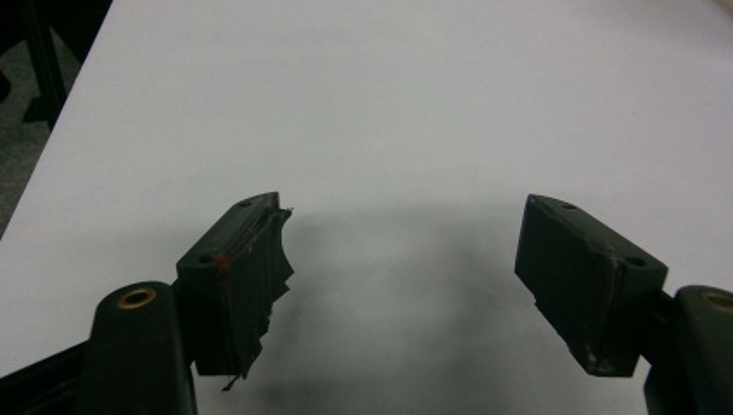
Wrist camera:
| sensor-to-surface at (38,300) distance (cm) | 11.4 |
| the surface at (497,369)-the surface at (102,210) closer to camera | surface at (497,369) |
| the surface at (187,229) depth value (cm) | 12.6 |
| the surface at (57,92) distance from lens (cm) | 99.5 |
